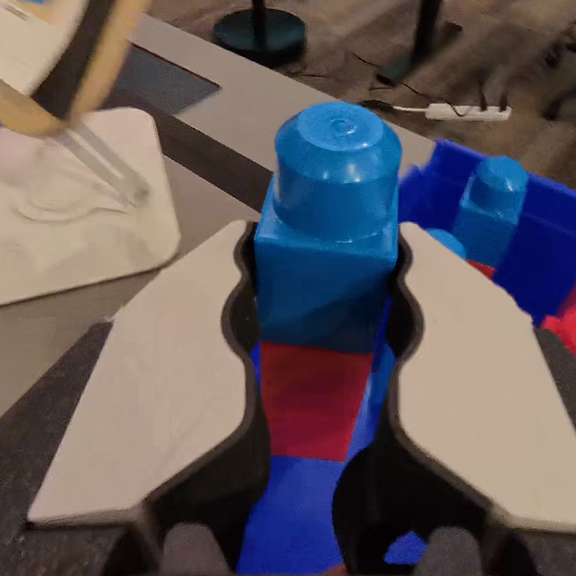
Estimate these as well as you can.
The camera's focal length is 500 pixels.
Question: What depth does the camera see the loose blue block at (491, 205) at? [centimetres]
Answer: 25.8

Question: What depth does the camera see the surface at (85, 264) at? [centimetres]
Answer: 39.6

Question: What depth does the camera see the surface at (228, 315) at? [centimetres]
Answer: 9.5

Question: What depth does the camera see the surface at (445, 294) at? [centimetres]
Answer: 9.8

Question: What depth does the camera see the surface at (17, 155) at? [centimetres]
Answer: 47.9

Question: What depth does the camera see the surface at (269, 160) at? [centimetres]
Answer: 47.5

